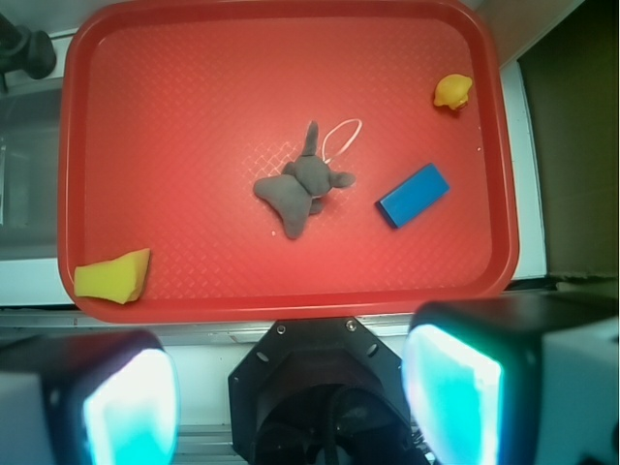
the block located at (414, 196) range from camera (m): 0.278
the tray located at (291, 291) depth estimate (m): 0.284
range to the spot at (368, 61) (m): 0.302
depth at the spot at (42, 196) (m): 0.289
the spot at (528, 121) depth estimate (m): 0.305
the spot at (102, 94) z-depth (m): 0.293
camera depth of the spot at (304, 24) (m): 0.303
